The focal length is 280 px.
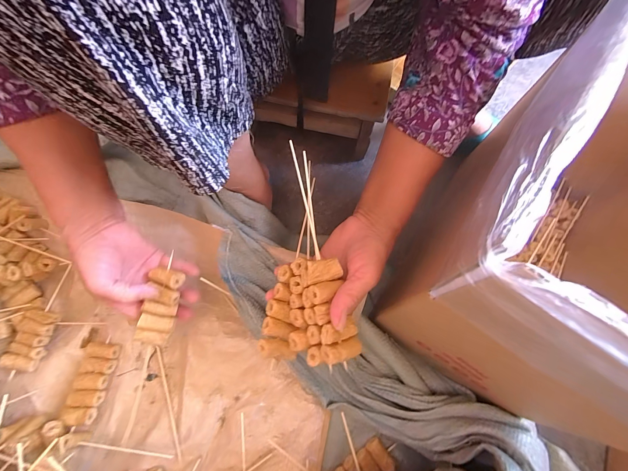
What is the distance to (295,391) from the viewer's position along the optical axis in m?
0.399

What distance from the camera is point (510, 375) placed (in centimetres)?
24.3

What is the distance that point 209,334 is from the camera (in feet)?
1.316

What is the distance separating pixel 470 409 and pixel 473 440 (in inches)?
1.25

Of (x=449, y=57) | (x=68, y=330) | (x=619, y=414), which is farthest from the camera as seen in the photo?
(x=68, y=330)

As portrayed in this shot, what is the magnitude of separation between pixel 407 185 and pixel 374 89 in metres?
0.251

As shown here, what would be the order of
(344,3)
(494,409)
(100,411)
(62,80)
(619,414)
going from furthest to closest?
(100,411) → (494,409) → (344,3) → (619,414) → (62,80)

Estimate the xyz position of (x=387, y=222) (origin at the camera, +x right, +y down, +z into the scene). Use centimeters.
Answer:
(7.6, -1.4, 29.1)

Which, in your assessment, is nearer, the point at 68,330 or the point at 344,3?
the point at 344,3

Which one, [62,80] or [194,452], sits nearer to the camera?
[62,80]

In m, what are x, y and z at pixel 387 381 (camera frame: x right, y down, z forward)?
(0.096, 0.190, 0.364)

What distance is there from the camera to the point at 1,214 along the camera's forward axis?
41.6cm

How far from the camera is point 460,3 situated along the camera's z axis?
0.736ft

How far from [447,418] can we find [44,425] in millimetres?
504

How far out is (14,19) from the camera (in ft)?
0.388

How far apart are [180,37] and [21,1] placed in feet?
0.194

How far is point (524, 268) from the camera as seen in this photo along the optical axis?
4.94 inches

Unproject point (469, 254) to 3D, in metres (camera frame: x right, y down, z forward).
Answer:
(0.086, 0.011, 0.155)

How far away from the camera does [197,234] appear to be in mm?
424

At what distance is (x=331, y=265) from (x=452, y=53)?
22.2 cm

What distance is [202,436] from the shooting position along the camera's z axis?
37.3 centimetres

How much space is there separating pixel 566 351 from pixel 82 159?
1.388 feet

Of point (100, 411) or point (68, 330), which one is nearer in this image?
point (100, 411)
